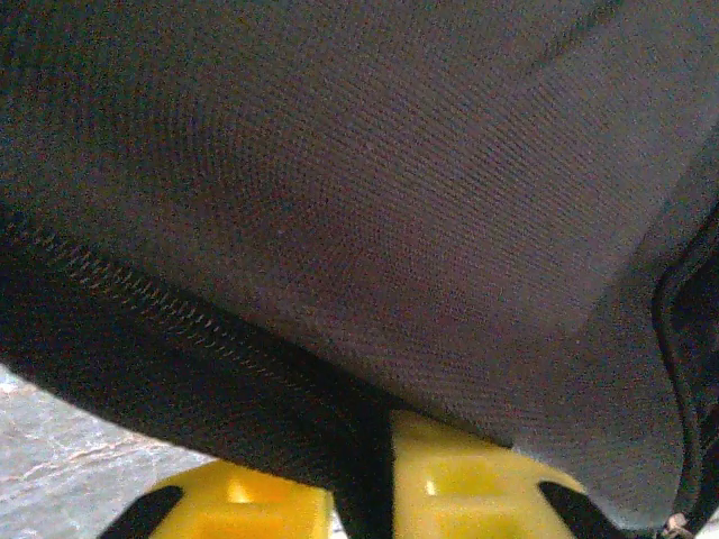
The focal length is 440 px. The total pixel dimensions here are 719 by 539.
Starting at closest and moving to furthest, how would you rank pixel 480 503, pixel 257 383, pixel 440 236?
pixel 480 503 → pixel 257 383 → pixel 440 236

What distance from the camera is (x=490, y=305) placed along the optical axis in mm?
114

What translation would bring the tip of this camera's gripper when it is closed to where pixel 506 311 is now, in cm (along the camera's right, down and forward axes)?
(3.9, -2.4, 2.3)

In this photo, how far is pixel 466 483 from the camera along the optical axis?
7.2cm

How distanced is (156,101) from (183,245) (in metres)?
0.028

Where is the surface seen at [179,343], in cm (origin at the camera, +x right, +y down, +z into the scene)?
(-3.1, 1.3, 7.9)

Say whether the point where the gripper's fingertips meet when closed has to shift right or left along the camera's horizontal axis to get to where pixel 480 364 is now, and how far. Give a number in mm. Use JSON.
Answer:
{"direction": "right", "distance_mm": 29}

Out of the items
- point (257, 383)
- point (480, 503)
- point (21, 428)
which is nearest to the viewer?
point (480, 503)

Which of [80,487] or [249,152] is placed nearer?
[249,152]

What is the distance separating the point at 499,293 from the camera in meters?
0.116

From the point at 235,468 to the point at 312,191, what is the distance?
0.177ft

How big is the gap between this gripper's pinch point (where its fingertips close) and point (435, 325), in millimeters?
29

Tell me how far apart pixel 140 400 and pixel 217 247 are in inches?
1.17

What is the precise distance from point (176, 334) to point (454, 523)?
0.179 ft

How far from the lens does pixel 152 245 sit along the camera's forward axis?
0.267 ft

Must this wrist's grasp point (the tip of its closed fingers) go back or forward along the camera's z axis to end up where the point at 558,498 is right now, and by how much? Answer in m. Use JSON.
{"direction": "back", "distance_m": 0.035}

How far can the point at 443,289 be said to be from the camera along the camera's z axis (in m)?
0.107

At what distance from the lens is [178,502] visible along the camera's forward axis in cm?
6.1

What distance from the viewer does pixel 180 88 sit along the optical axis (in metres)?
0.085

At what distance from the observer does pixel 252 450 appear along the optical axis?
0.068 m

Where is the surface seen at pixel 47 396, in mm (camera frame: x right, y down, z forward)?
(-113, 47, 162)

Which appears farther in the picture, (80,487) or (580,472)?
(80,487)

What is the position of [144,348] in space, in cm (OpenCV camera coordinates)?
(-3.6, 1.3, 7.6)

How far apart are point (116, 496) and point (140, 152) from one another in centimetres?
16.8

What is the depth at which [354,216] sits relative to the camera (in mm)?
96

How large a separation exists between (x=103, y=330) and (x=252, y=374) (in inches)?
1.03
